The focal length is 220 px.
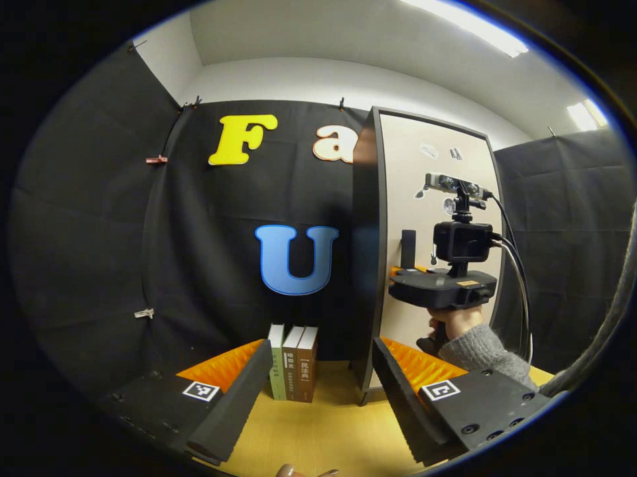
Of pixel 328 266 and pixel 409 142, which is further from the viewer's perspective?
pixel 328 266

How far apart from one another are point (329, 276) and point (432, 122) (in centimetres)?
75.2

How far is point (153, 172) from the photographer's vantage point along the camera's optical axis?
731 millimetres

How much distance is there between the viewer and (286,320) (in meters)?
0.84

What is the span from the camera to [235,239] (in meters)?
0.83

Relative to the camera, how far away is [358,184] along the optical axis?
680mm

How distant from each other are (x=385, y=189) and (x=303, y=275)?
549mm

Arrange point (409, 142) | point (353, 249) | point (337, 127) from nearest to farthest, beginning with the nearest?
1. point (409, 142)
2. point (353, 249)
3. point (337, 127)

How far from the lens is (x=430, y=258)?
1.457 feet

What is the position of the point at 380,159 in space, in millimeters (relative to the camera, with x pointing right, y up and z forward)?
(145, 212, 453)

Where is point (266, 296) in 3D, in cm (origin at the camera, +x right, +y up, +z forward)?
(-21.7, -27.3, 83.3)

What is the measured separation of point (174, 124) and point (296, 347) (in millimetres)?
1270

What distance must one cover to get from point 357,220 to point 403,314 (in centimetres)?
37.9

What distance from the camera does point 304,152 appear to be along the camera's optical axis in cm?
89.6

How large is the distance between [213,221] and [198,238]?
0.336ft

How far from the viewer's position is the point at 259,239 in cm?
84.4

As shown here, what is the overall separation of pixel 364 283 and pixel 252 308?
0.52 metres

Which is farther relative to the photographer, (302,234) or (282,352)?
(302,234)

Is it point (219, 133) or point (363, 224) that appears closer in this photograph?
point (363, 224)

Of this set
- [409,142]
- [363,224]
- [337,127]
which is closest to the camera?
[409,142]

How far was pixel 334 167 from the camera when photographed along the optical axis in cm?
91.4

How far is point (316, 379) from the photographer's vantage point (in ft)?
2.05

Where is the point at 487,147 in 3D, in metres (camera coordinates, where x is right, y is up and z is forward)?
(0.535, 0.333, 0.454)
